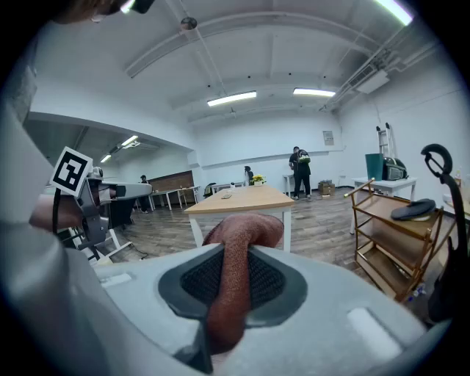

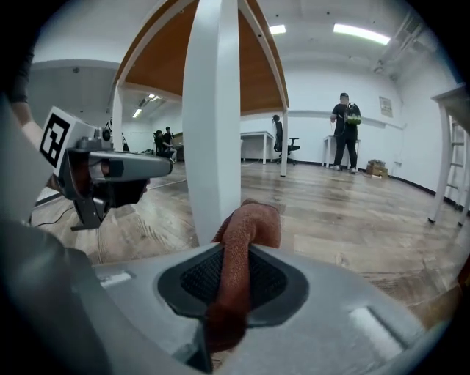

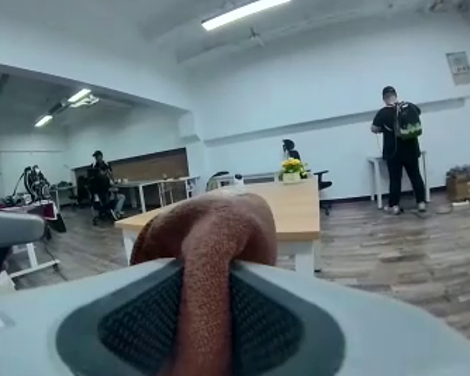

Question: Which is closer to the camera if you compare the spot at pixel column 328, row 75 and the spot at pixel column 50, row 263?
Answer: The spot at pixel column 50, row 263, I think.

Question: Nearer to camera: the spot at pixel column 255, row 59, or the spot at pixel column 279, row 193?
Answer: The spot at pixel column 279, row 193 is closer to the camera.

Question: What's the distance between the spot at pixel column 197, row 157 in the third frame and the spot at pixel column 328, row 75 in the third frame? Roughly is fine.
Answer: That's roughly 9 ft.

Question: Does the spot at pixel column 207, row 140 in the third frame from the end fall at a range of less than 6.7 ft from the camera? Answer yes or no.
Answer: no

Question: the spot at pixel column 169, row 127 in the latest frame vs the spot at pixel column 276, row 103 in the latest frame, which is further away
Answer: The spot at pixel column 169, row 127 in the latest frame is more distant.

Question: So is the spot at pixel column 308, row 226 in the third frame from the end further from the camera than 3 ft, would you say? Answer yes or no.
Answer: yes

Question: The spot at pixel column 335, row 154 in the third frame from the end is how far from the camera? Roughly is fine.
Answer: Roughly 11 ft from the viewpoint.

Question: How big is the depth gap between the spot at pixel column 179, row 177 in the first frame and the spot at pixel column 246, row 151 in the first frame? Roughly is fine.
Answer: Looks like 2 ft.

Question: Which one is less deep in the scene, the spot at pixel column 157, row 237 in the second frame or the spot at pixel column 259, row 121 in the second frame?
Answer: the spot at pixel column 157, row 237 in the second frame

